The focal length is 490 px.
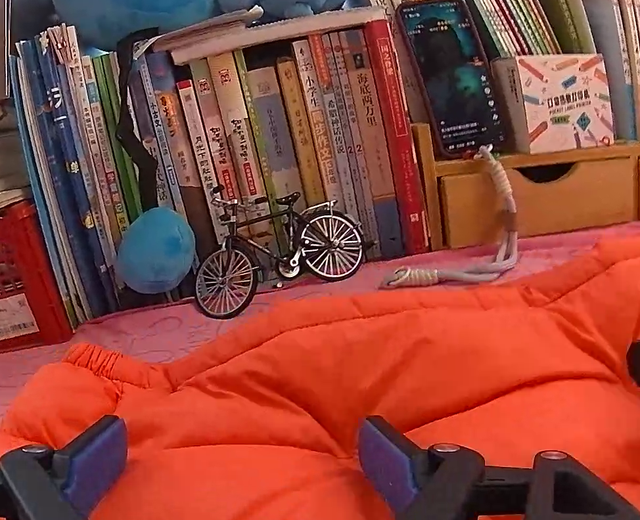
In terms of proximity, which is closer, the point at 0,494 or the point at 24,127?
the point at 0,494

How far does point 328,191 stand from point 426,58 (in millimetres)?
165

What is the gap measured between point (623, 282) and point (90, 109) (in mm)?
420

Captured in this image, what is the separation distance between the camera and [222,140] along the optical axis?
1.461 feet

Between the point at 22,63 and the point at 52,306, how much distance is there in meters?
0.232

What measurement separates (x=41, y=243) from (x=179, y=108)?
0.181 m

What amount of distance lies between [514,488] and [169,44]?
441mm

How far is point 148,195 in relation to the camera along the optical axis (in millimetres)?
411

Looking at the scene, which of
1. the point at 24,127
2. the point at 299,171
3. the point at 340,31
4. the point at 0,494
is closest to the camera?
the point at 0,494

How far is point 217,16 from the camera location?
1.397 ft

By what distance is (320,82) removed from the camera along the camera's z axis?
17.20 inches

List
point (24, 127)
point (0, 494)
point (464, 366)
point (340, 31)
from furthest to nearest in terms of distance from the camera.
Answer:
point (340, 31)
point (24, 127)
point (464, 366)
point (0, 494)

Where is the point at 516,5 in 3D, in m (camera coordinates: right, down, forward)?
(0.223, -0.280, 0.457)

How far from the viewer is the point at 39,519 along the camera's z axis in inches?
2.36

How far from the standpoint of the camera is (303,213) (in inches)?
17.93

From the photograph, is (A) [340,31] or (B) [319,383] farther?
(A) [340,31]

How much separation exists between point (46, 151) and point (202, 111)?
148 millimetres

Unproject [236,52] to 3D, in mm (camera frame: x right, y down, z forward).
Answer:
(-71, -194, 422)

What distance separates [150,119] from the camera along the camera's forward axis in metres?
0.418

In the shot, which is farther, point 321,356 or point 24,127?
point 24,127

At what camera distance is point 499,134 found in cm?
44.9

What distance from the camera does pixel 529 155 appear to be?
0.433m

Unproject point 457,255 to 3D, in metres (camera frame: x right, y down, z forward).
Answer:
(0.128, -0.006, 0.446)
